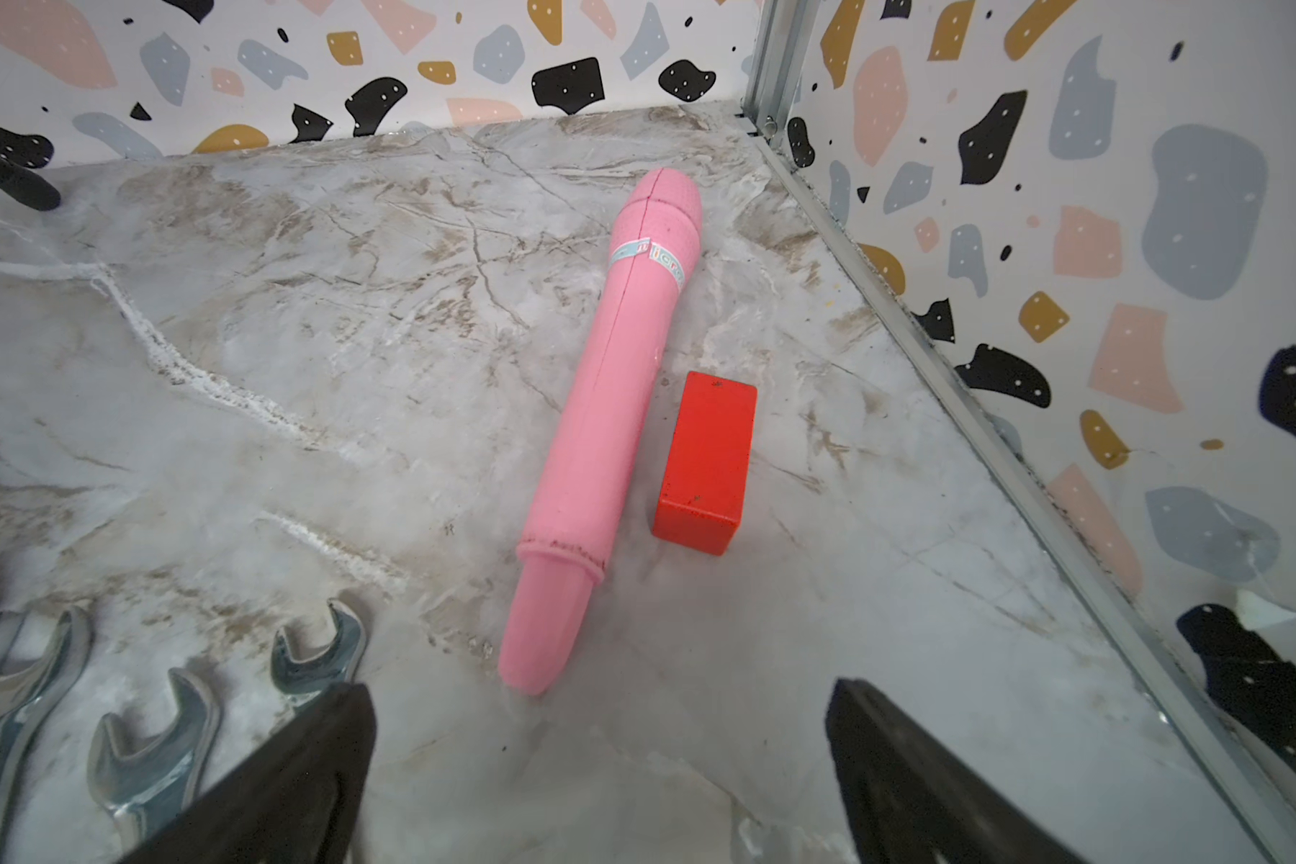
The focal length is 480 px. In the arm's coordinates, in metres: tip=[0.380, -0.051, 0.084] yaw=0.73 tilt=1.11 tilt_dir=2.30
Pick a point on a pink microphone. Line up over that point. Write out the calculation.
Pink microphone: at (611, 418)
Going straight down, the gripper lands at: (607, 748)
Gap right in the picture ≈ 0.001 m
Gap up in the picture ≈ 0.093 m
Picture right, in the arm's axes = (cos(yaw), sin(yaw)) = (cos(0.73), sin(0.73)) = (0.745, 0.667)
Picture up, in the arm's axes = (-sin(yaw), cos(yaw)) = (-0.667, 0.745)
Move = gap right * picture right + gap up * picture up = 0.001 * (0.745, 0.667) + 0.093 * (-0.667, 0.745) = (-0.061, 0.070) m
New position = tip + move = (0.380, -0.051) + (-0.061, 0.070) = (0.319, 0.019) m
Length of the move = sqrt((-0.061)^2 + 0.070^2) = 0.093 m
Lined up already (within 0.02 m)? 0.093 >= 0.02, so no
